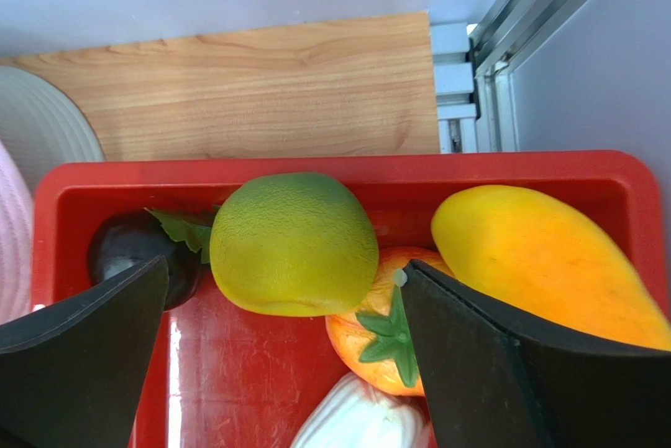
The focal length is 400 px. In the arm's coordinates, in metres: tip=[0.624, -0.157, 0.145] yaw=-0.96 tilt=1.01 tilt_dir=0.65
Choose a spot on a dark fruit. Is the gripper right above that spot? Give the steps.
Dark fruit: pixel (131, 240)
Spot straight below the gripper: (280, 268)
Offset right in the picture ≈ -0.085 m
Offset up in the picture ≈ 0.015 m
Picture right, in the arm's axes = (cos(yaw), sin(yaw)) = (cos(-0.96), sin(-0.96)) = (0.574, -0.819)
Picture up, in the arm's axes = (-sin(yaw), cos(yaw)) = (0.819, 0.574)
Move = offset right × picture right + offset up × picture up = -0.085 × (0.574, -0.819) + 0.015 × (0.819, 0.574) = (-0.037, 0.078) m
Target = tip + move = (0.624, -0.157) + (-0.037, 0.078) = (0.587, -0.079) m
Length of the move = √((-0.037)² + 0.078²) = 0.086 m
Lined up (within 0.02 m)? 0.086 ≥ 0.02, so no
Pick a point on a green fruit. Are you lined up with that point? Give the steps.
Green fruit: pixel (294, 247)
Spot straight below the gripper: (280, 268)
Offset right in the picture ≈ 0.005 m
Offset up in the picture ≈ 0.007 m
Picture right, in the arm's axes = (cos(yaw), sin(yaw)) = (cos(-0.96), sin(-0.96)) = (0.574, -0.819)
Picture up, in the arm's axes = (-sin(yaw), cos(yaw)) = (0.819, 0.574)
Move = offset right × picture right + offset up × picture up = 0.005 × (0.574, -0.819) + 0.007 × (0.819, 0.574) = (0.009, 0.000) m
Target = tip + move = (0.624, -0.157) + (0.009, 0.000) = (0.633, -0.157) m
Length of the move = √(0.009² + 0.000²) = 0.009 m
Lined up (within 0.02 m)? 0.009 < 0.02, so yes
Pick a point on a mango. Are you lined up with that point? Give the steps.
Mango: pixel (526, 251)
Spot straight below the gripper: (280, 268)
Offset right in the picture ≈ 0.094 m
Offset up in the picture ≈ 0.006 m
Picture right, in the arm's axes = (cos(yaw), sin(yaw)) = (cos(-0.96), sin(-0.96)) = (0.574, -0.819)
Picture up, in the arm's axes = (-sin(yaw), cos(yaw)) = (0.819, 0.574)
Move = offset right × picture right + offset up × picture up = 0.094 × (0.574, -0.819) + 0.006 × (0.819, 0.574) = (0.059, -0.074) m
Target = tip + move = (0.624, -0.157) + (0.059, -0.074) = (0.683, -0.231) m
Length of the move = √(0.059² + (-0.074)²) = 0.095 m
Lined up (within 0.02 m)? 0.095 ≥ 0.02, so no
